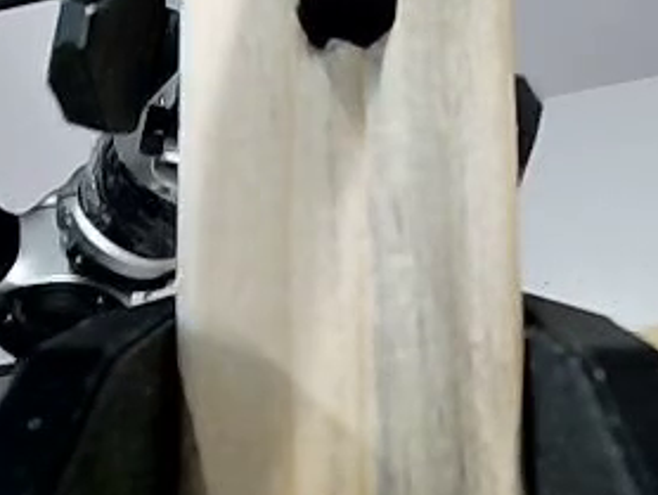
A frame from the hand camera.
The spot at pixel 484,332 sits seventy-seven millimetres from the camera.
The spot at pixel 368,193 is at a depth of eighty-one millimetres.
From the lens, the spot at pixel 230,126 is about eighty-five millimetres away.
The spot at pixel 389,207 sits eighty millimetres from the camera.
The estimated distance from the spot at pixel 230,126 to the spot at pixel 360,332 is twenty-eight millimetres.
The camera is separated from the spot at pixel 424,316 by seventy-eight millimetres.
